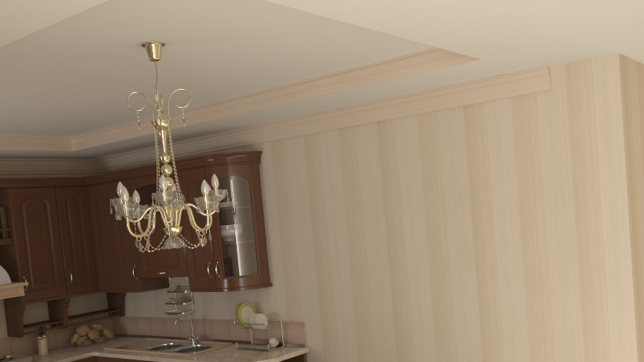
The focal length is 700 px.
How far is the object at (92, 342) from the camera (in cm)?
624.2
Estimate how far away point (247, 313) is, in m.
5.313
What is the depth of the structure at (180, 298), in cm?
590.3
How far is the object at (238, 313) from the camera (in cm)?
536.0
